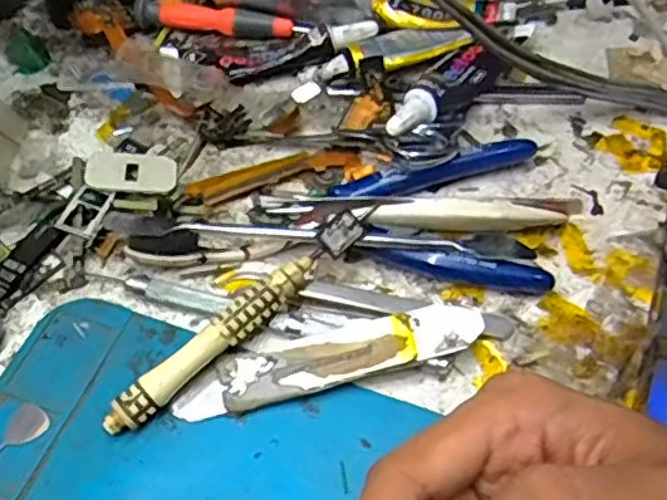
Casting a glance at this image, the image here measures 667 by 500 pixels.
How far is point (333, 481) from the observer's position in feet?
0.817

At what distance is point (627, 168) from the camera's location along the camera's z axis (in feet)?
1.072

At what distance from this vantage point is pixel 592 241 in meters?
0.303

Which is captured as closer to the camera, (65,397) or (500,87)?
(65,397)

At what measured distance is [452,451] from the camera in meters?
0.175

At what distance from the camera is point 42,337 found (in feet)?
0.942

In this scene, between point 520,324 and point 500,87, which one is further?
point 500,87

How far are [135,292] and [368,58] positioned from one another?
158 millimetres

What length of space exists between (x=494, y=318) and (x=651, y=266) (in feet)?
0.228

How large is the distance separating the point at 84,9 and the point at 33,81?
1.80 inches

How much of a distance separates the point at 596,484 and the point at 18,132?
0.992ft

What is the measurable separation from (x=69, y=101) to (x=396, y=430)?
23.3cm

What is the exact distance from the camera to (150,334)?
285mm

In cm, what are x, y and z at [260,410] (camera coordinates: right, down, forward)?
(-2.6, 5.8, 26.3)

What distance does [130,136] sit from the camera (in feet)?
1.141

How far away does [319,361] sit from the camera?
26.7cm

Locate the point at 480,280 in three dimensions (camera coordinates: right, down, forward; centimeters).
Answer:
(5.9, 1.2, 28.7)

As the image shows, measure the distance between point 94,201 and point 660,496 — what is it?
0.814 feet

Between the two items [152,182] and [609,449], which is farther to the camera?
[152,182]

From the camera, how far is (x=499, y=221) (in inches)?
11.57

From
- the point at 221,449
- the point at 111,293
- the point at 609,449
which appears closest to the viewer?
the point at 609,449

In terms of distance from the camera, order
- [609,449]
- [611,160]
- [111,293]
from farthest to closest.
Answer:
[611,160] > [111,293] > [609,449]

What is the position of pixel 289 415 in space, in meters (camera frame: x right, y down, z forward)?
(-0.016, 0.060, 0.263)
